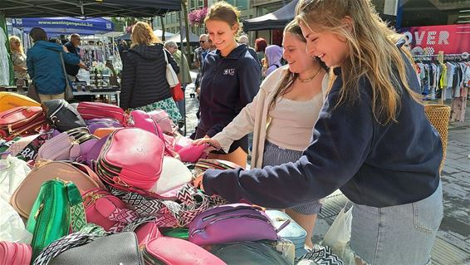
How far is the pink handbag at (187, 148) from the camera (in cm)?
179.5
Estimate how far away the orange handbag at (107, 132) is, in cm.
184.5
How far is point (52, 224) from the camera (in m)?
1.083
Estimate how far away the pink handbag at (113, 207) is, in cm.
121.0
